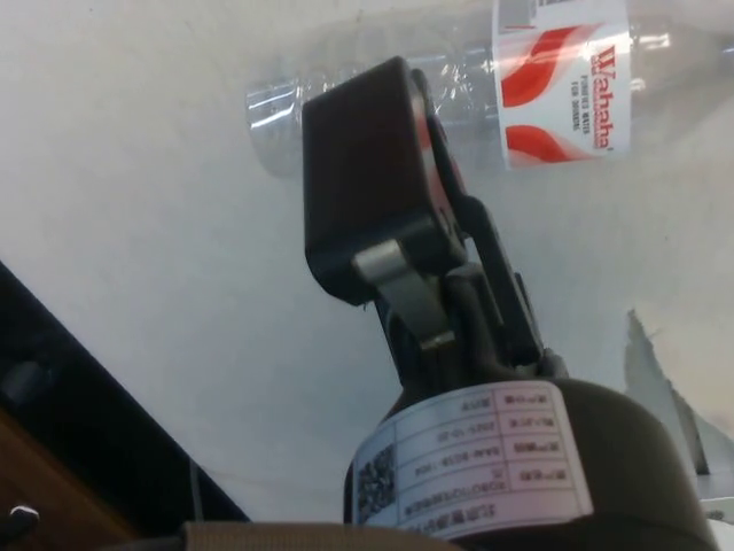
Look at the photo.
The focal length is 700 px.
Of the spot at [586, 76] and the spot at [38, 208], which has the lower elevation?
The spot at [38, 208].
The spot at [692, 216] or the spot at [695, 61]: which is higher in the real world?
The spot at [695, 61].
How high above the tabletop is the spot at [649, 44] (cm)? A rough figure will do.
5 centimetres.
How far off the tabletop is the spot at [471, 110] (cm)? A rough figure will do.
5 centimetres.
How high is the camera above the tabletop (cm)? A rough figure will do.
31 centimetres.
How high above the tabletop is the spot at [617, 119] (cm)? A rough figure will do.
6 centimetres.
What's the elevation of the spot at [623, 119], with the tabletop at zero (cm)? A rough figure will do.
6 centimetres.
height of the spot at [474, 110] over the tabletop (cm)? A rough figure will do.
5 centimetres.
